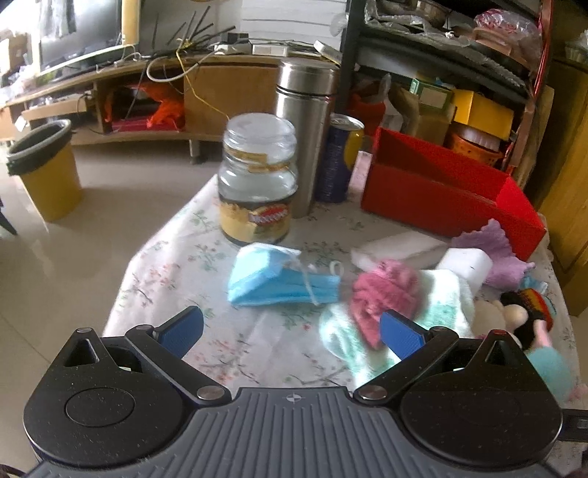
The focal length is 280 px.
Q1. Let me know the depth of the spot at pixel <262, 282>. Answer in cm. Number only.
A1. 21.5

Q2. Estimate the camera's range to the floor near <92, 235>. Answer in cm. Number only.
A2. 64.0

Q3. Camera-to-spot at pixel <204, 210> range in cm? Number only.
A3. 32.9

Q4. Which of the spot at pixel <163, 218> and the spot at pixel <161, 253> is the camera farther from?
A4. spot at pixel <163, 218>

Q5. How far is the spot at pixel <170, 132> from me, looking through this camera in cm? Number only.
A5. 80.4

